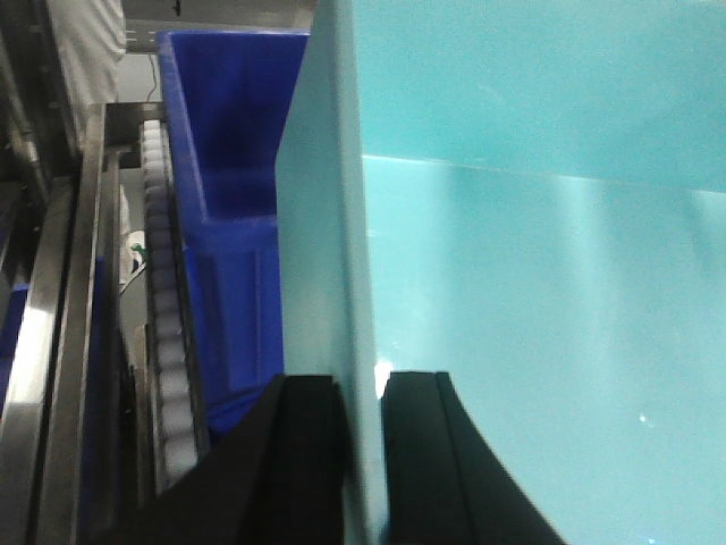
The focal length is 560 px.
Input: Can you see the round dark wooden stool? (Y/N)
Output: N.
